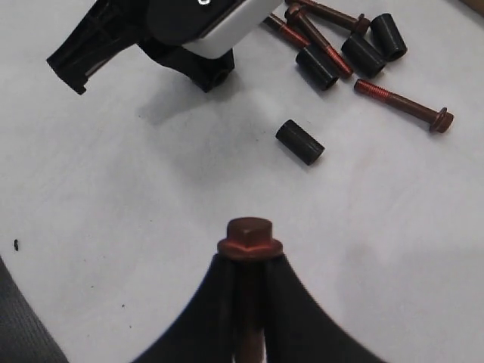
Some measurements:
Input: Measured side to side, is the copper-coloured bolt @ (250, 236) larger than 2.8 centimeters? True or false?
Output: false
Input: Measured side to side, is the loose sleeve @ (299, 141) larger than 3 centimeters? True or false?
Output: false
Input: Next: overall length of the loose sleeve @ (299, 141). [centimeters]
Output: 3.5
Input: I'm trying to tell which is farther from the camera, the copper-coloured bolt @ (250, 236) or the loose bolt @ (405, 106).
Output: loose bolt
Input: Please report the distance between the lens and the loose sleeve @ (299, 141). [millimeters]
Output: 264
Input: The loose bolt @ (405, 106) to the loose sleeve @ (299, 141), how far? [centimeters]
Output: 8.6
